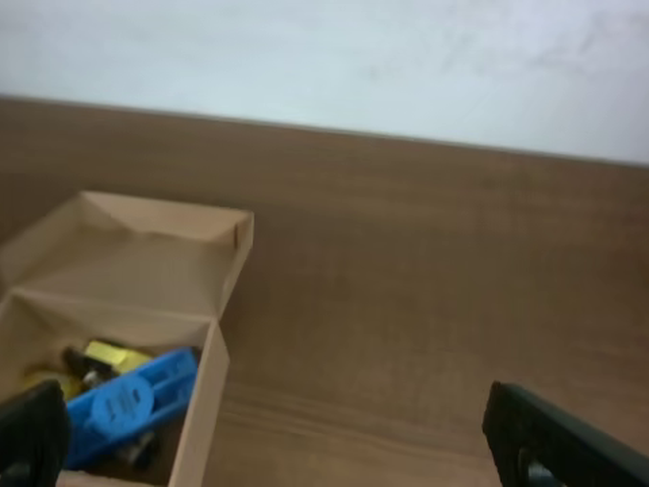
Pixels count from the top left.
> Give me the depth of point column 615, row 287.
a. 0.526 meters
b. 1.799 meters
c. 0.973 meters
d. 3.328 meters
a. 0.526 meters
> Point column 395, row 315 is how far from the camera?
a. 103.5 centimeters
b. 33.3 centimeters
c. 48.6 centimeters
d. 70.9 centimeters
c. 48.6 centimeters
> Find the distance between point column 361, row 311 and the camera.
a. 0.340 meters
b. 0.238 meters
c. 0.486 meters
c. 0.486 meters
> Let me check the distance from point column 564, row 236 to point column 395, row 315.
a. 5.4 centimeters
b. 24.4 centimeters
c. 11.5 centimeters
b. 24.4 centimeters
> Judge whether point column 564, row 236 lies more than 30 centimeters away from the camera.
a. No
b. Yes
b. Yes
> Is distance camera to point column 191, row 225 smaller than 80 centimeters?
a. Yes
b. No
a. Yes
